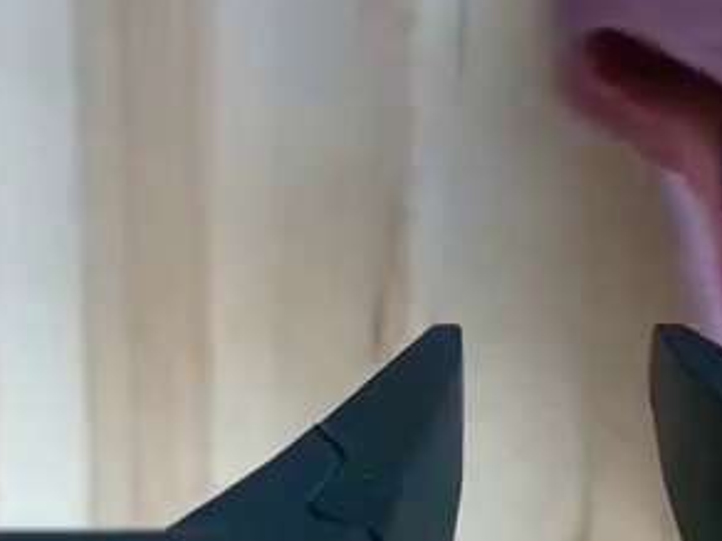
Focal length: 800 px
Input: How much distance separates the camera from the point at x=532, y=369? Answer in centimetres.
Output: 19.5cm.
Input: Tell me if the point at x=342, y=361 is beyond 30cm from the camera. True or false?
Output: False.
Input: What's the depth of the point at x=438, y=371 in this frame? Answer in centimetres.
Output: 8.8cm.
